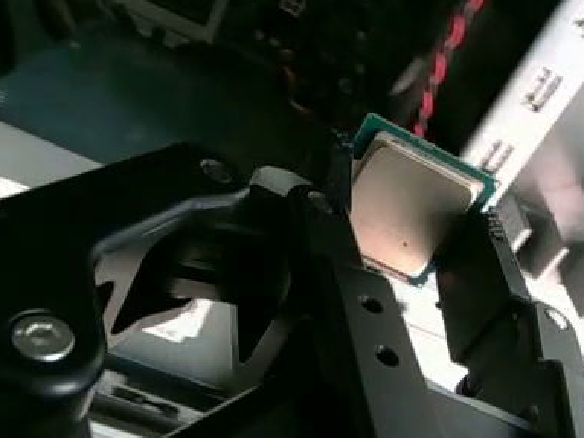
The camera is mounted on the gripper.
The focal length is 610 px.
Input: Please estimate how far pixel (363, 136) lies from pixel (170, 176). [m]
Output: 0.053 metres
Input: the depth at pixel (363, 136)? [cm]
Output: 14.1 centimetres
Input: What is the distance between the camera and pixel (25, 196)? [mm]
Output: 87 millimetres
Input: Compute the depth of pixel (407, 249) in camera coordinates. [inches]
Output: 6.0 inches
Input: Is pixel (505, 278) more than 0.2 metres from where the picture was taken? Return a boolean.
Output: false
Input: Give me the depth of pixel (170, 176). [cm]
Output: 10.4 centimetres
